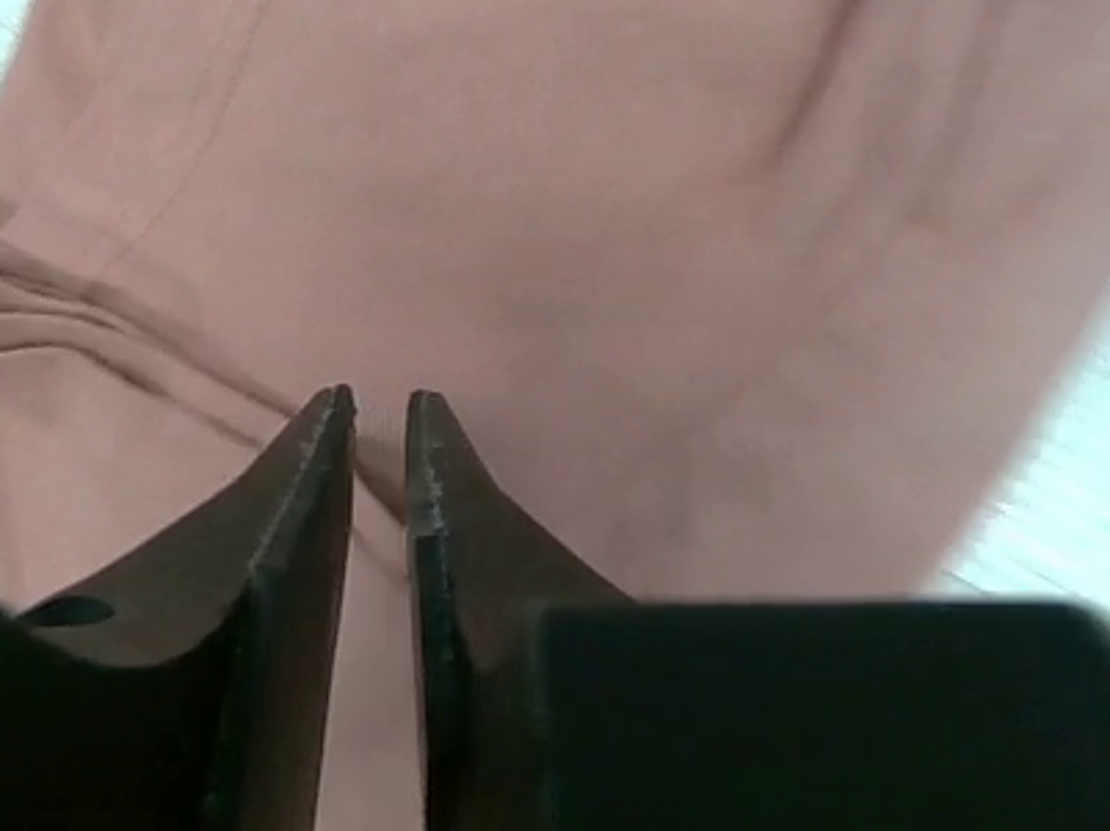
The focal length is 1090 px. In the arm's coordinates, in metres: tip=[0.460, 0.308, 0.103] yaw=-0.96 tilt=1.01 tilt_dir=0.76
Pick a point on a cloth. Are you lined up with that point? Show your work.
Cloth: pixel (683, 45)
Spot straight below the gripper: (473, 415)
Gap right in the picture ≈ 0.043 m
Gap up in the picture ≈ 0.074 m
Picture right, in the arm's axes = (cos(yaw), sin(yaw)) = (cos(-0.96), sin(-0.96)) = (0.574, -0.819)
Picture up, in the arm's axes = (-sin(yaw), cos(yaw)) = (0.819, 0.574)
Move = gap right × picture right + gap up × picture up = 0.043 × (0.574, -0.819) + 0.074 × (0.819, 0.574) = (0.085, 0.007) m
New position = tip + move = (0.460, 0.308) + (0.085, 0.007) = (0.545, 0.315) m
Distance to move = √(0.085² + 0.007²) = 0.085 m
Lined up (within 0.02 m)? 0.085 ≥ 0.02, so no
